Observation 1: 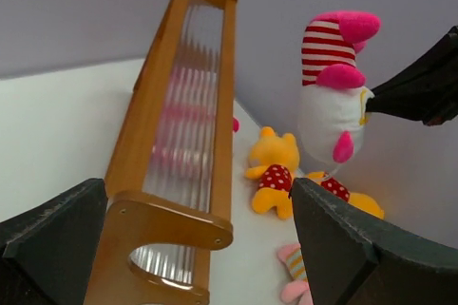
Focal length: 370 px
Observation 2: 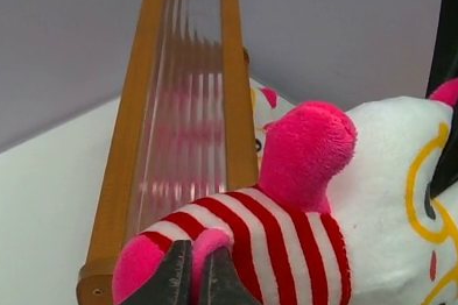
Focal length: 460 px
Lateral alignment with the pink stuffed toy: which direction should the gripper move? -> right
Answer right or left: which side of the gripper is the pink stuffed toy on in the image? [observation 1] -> right
